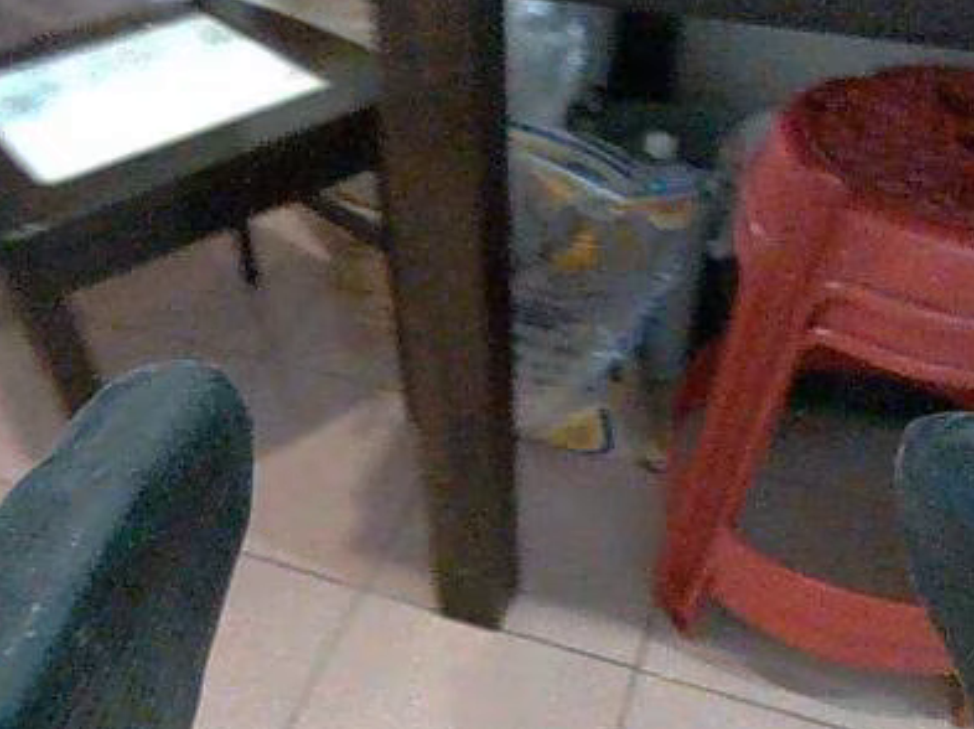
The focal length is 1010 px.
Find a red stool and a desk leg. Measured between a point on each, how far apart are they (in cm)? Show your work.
Red stool: pixel (972, 234), depth ≈ 64.4 cm
Desk leg: pixel (444, 182), depth ≈ 64.1 cm
Difference in the image plane ≈ 33.9 cm
Depth difference = 64.4 − 64.1 = 0.3 cm
Straight-line distance = √(difference in the image plane² + depth difference²) = √(33.9² + 0.3²) = 33.9 cm
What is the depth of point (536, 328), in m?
1.086
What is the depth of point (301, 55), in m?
0.960
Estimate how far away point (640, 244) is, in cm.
95.8
